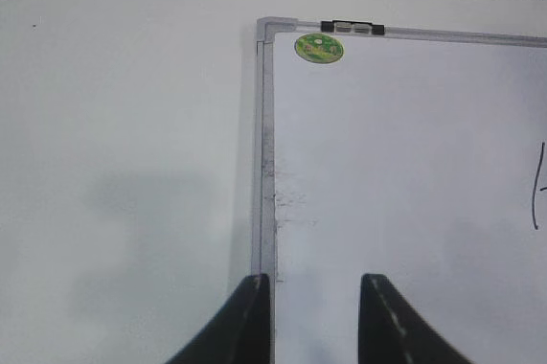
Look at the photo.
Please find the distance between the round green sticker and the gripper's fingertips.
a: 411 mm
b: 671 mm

a

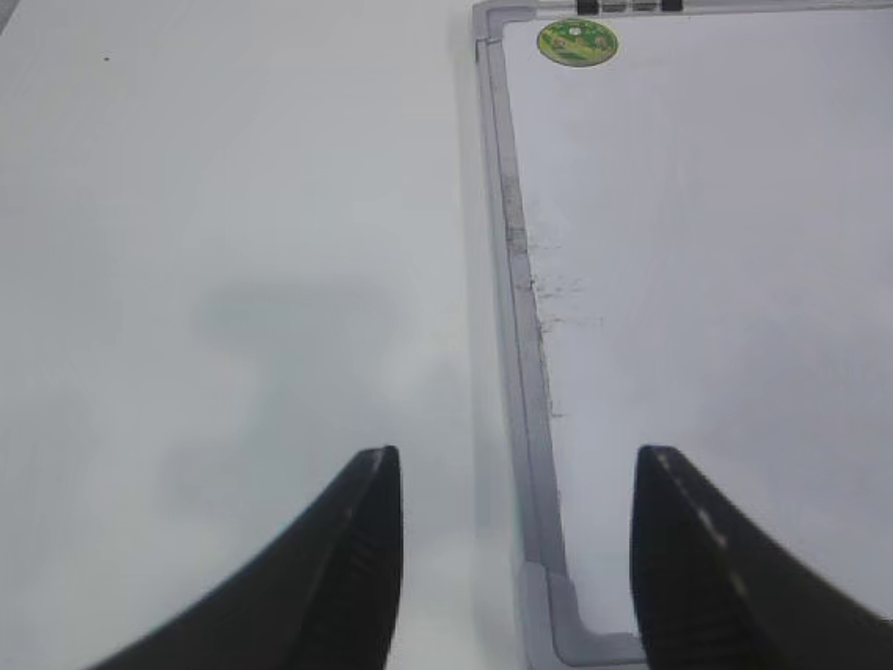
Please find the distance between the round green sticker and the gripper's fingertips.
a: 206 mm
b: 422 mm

b

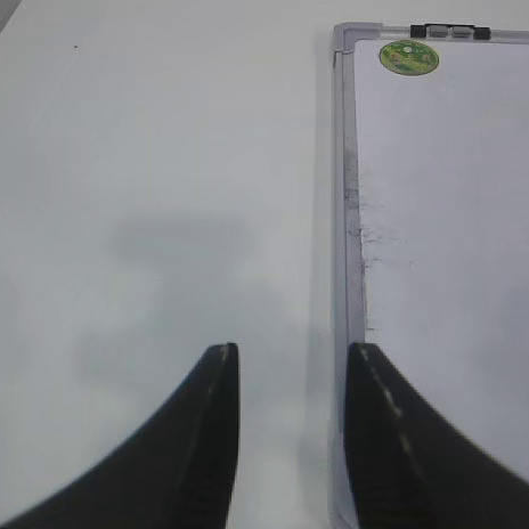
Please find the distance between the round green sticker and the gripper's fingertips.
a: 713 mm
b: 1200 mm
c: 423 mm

c

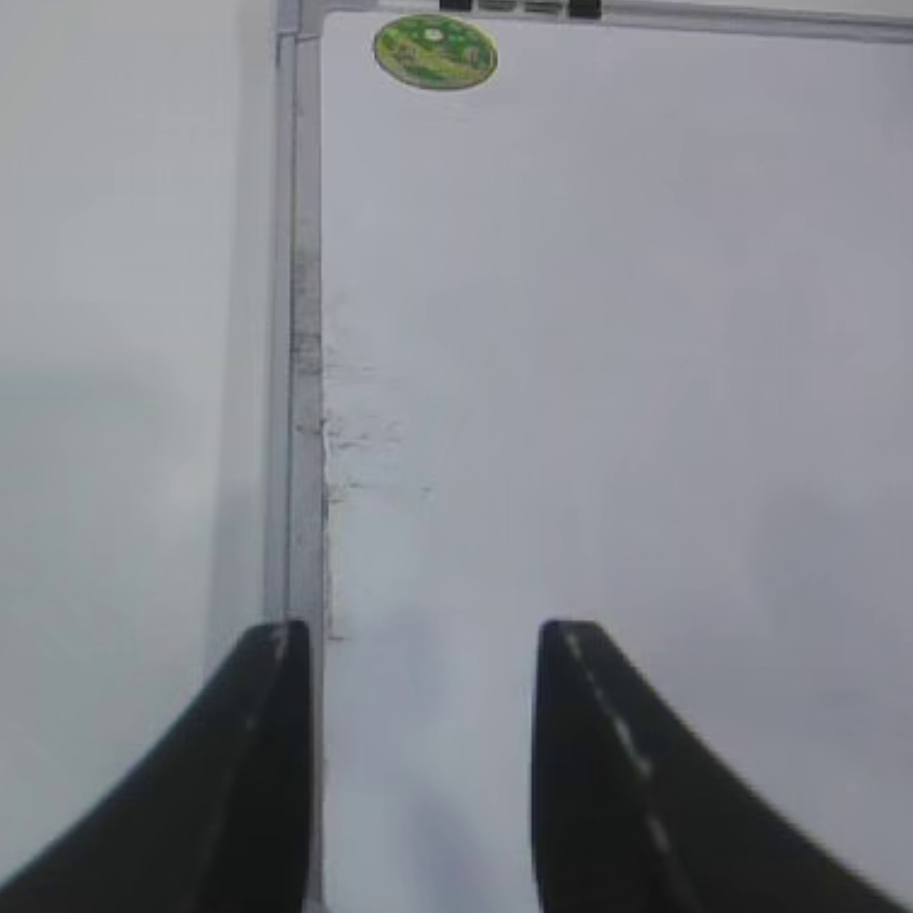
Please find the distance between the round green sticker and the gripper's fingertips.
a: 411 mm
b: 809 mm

a

